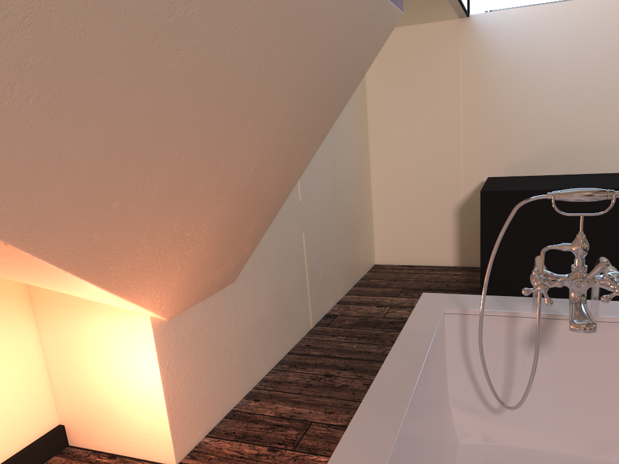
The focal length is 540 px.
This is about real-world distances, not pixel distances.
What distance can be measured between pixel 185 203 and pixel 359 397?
142 cm

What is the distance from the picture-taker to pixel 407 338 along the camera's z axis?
1364 millimetres

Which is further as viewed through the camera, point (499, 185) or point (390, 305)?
point (390, 305)

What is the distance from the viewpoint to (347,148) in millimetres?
3905

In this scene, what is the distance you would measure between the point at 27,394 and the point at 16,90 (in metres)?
1.69

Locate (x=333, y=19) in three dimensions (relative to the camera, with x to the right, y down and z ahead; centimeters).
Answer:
(6, -61, 139)

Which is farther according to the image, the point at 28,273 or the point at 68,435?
the point at 68,435

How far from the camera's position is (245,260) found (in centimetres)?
228

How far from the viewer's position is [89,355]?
2.01m

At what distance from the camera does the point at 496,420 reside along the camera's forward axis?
153cm

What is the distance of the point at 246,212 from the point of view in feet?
6.08

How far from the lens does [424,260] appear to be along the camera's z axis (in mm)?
4542

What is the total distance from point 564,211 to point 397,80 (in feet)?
6.01

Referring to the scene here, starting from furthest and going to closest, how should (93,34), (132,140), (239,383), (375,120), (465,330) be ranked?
(375,120) → (239,383) → (465,330) → (132,140) → (93,34)

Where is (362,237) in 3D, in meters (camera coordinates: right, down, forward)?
(0.43, -0.13, 4.31)

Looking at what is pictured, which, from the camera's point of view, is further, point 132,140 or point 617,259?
point 617,259

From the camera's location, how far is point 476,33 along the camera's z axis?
13.0 ft

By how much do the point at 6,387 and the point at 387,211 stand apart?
10.6 ft

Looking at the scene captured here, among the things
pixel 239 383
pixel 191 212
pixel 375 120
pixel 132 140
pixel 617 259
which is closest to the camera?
pixel 132 140

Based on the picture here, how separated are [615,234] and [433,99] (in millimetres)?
1790

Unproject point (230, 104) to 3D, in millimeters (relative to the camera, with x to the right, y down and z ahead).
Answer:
(-180, -341, 1223)

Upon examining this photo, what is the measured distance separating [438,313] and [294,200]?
63.5 inches

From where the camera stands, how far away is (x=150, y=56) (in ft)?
2.89
